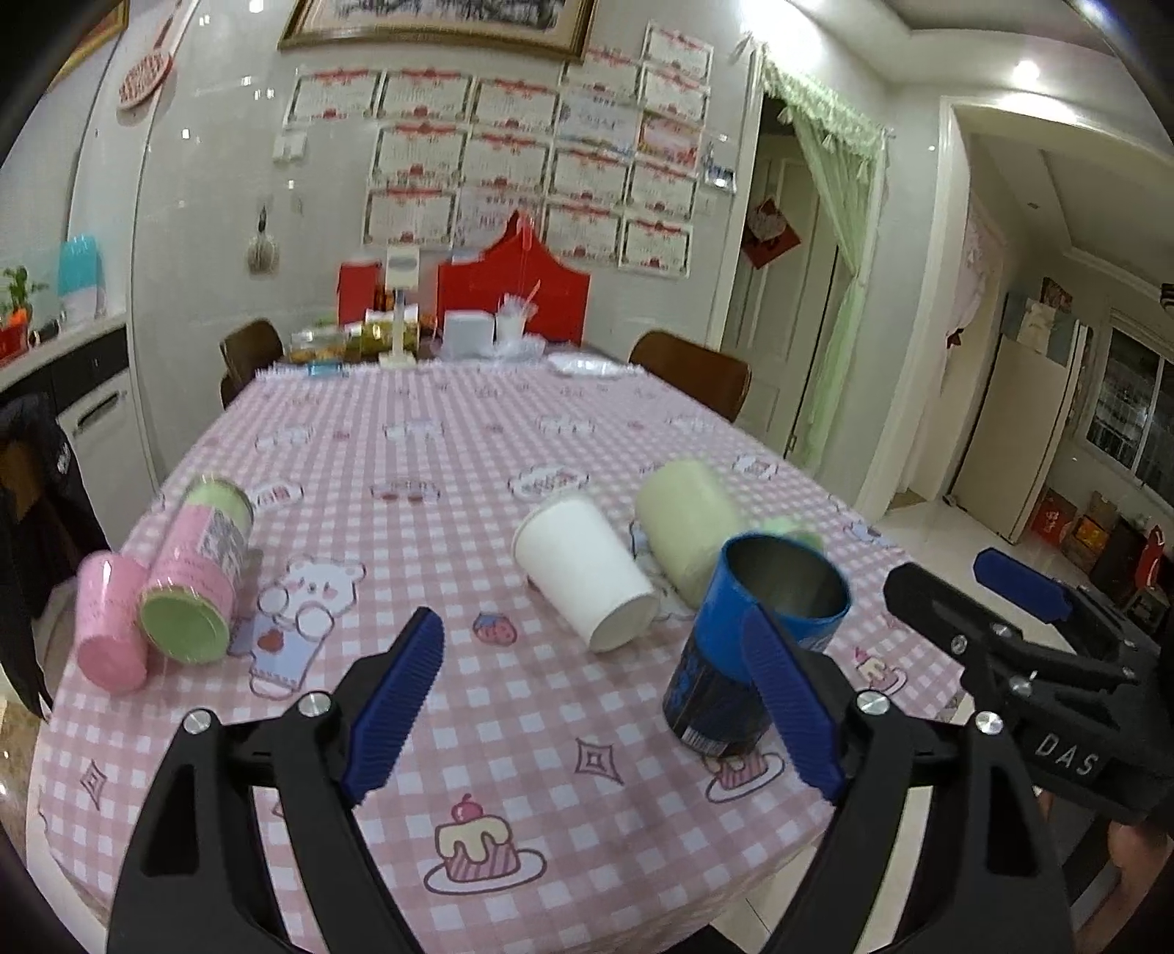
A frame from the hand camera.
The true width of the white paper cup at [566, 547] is 6 cm.
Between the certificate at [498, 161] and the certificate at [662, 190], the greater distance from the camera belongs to the certificate at [662, 190].
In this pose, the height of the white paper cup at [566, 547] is 7 cm.
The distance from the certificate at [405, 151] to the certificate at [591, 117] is 58 cm.
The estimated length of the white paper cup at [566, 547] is 10 cm.
